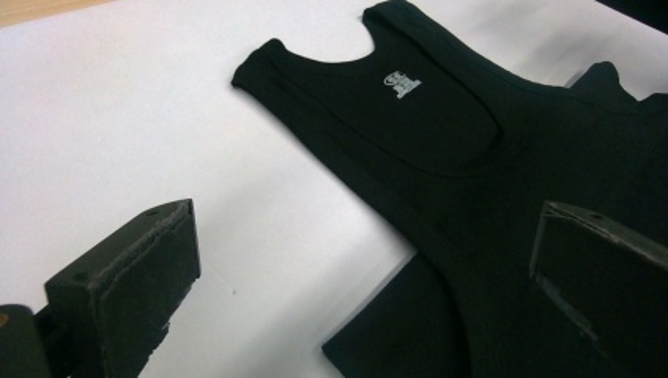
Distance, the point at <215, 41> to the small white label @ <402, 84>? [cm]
Approximately 15.2 cm.

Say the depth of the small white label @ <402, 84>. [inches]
I'd say 10.8 in.

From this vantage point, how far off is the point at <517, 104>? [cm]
Around 28.8 cm.

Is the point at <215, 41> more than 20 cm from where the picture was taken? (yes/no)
yes

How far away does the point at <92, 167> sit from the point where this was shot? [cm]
That's 18.7 cm.

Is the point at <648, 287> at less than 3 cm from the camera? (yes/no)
no

